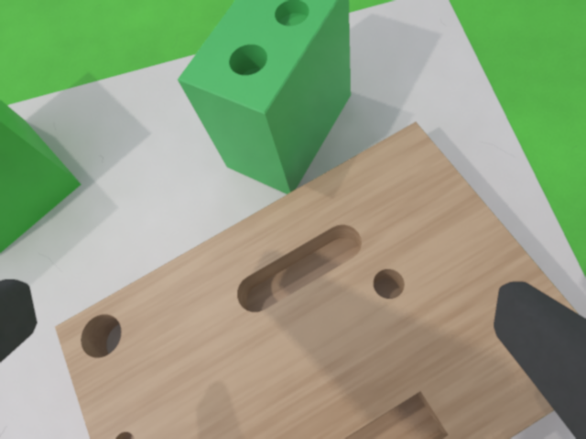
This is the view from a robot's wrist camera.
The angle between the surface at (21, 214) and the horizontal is 90°.
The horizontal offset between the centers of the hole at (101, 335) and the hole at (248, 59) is 11 cm.
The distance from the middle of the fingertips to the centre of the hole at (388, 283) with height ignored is 4 cm.
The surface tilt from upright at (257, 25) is 90°.
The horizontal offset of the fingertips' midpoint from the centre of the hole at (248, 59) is 9 cm.
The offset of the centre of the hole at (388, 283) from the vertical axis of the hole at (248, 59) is 8 cm.
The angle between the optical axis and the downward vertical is 23°.
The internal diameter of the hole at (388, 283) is 1 cm.
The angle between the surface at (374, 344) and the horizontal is 0°.
